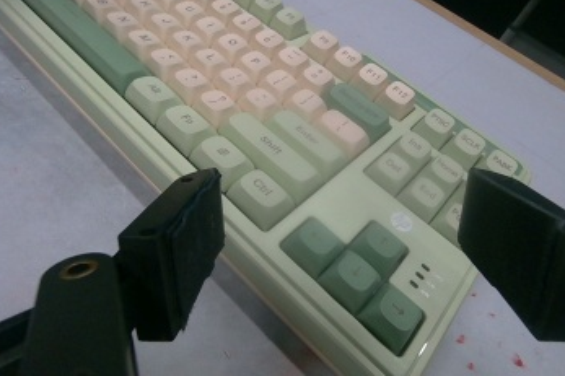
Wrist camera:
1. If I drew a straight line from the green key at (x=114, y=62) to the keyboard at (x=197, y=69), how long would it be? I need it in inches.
1.5in
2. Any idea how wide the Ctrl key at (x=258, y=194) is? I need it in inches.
0.9in
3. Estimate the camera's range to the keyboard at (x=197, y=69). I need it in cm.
18.1cm
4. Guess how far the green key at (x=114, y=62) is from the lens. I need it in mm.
164mm
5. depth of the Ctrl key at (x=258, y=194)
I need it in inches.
5.4in
